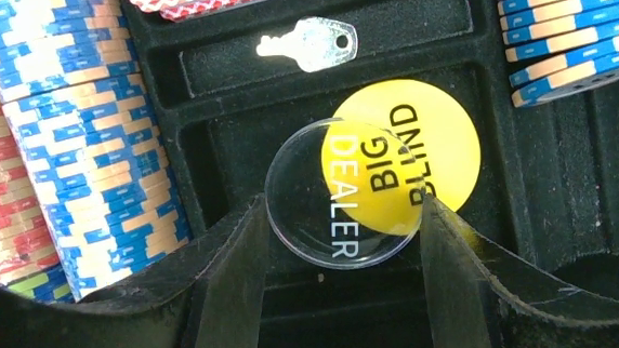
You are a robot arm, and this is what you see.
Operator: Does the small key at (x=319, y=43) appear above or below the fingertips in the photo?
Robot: Above
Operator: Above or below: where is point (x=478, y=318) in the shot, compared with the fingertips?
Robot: Below
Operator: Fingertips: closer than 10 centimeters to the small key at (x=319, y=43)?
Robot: Yes
